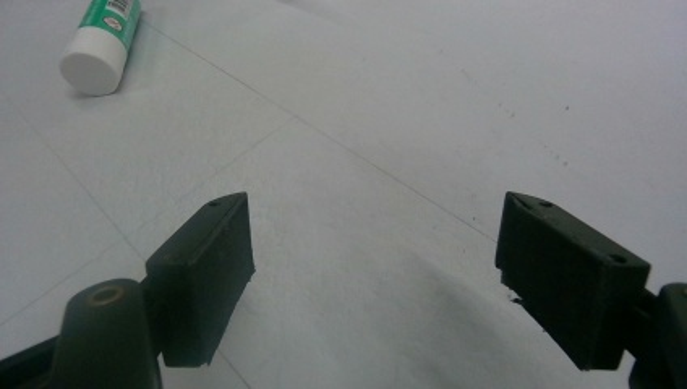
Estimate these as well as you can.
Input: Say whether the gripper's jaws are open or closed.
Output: open
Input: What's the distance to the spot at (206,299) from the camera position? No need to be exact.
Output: The spot at (206,299) sits about 7 centimeters away.
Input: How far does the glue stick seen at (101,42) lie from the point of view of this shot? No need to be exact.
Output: 18 centimeters.
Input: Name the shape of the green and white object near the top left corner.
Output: a cylinder
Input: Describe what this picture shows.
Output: Two black gripper jaws are held apart over a white surface marked with thin lines, with a green and white tube lying at the top left.
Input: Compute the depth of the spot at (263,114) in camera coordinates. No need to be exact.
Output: That's 18 centimeters.
